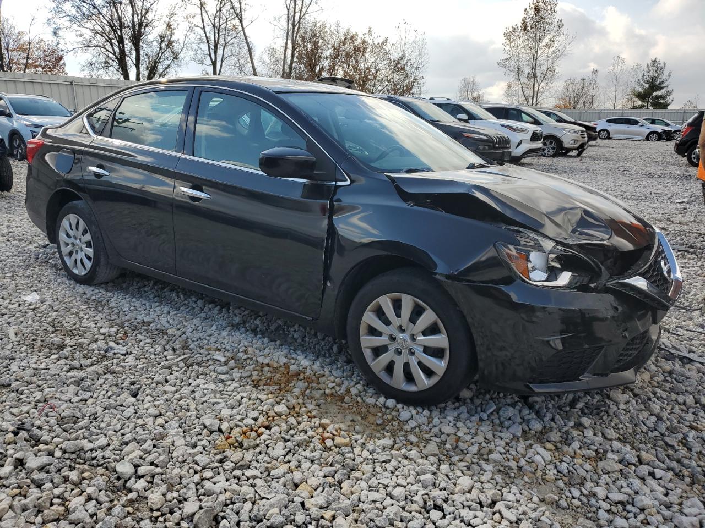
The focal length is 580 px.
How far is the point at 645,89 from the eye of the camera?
5562cm

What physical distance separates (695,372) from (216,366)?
119 inches

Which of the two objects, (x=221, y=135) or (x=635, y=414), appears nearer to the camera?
(x=635, y=414)

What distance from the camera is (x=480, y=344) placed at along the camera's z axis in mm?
2828

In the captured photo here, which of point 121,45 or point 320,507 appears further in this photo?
point 121,45

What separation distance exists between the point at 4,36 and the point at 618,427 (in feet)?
184

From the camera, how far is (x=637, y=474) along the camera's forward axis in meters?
2.71

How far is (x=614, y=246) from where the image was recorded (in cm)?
292

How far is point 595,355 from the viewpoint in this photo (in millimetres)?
2812

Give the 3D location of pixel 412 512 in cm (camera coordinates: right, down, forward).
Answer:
(25, 103, 242)

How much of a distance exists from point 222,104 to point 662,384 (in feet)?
10.8

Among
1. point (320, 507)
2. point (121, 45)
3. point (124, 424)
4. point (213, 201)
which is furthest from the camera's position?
point (121, 45)

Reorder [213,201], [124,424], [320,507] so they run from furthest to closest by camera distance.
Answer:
[213,201] → [124,424] → [320,507]

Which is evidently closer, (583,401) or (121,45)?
(583,401)

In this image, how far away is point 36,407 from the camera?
3.05 m

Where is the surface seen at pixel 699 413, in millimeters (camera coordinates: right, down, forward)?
(1927, 834, 3240)

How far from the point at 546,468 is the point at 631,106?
6686 cm

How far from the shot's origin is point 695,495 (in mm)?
2564

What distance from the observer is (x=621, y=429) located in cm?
307

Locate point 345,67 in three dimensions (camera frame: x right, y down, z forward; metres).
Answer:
(-0.40, -11.50, 34.12)

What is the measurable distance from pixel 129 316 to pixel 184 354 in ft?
2.78

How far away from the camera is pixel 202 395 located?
3.26 meters

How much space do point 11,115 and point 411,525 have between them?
14.9m
